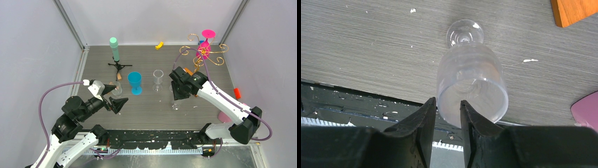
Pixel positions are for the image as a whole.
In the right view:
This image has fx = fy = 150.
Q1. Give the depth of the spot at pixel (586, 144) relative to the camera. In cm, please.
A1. About 3.2 centimetres from the camera.

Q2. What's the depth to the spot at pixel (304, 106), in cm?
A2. 37.4 centimetres from the camera.

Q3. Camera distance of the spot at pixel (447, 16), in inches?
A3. Roughly 10.2 inches.

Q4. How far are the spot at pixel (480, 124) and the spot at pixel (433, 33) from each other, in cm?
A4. ~22.9 centimetres

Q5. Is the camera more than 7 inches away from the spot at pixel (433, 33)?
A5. Yes.

